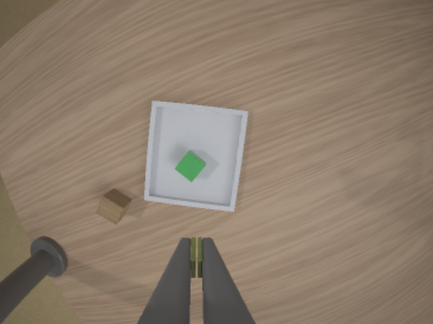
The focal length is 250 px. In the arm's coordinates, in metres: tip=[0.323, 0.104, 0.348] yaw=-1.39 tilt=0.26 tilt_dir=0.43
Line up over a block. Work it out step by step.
Block: pixel (190, 166)
Spot straight below the gripper: (209, 162)
Error right in the picture: about -0.025 m
Error up in the picture: about 0.000 m
Picture right, in the arm's axes = (cos(yaw), sin(yaw)) = (cos(-1.39), sin(-1.39)) = (0.180, -0.984)
Picture up, in the arm's axes = (-sin(yaw), cos(yaw)) = (0.984, 0.180)
Move = error right * picture right + error up * picture up = -0.025 * (0.180, -0.984) + 0.000 * (0.984, 0.180) = (-0.004, 0.025) m
Goal = tip + move = (0.323, 0.104) + (-0.004, 0.025) = (0.319, 0.129) m
Distance to move = sqrt((-0.004)^2 + 0.025^2) = 0.025 m
Lined up already (within 0.02 m)? 0.025 >= 0.02, so no
